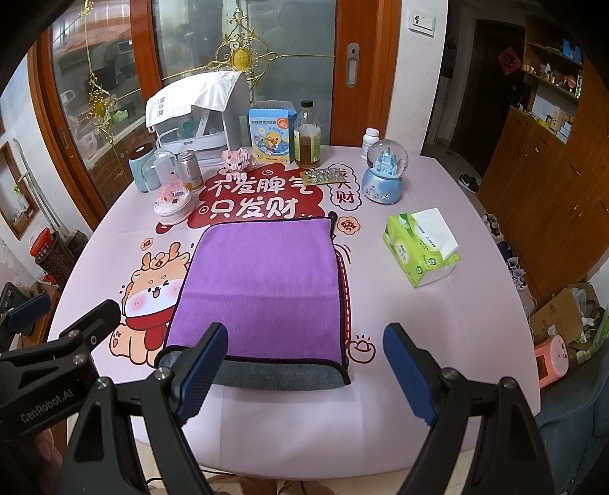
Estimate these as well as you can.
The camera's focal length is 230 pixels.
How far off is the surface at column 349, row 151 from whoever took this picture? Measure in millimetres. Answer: 719 millimetres.
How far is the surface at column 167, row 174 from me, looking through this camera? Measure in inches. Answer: 17.2 inches.
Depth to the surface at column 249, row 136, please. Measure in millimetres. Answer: 752 millimetres.
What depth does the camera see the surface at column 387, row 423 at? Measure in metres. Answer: 0.257 metres.
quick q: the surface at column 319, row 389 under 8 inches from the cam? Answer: Nope.
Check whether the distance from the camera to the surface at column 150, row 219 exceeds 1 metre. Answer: Nope.
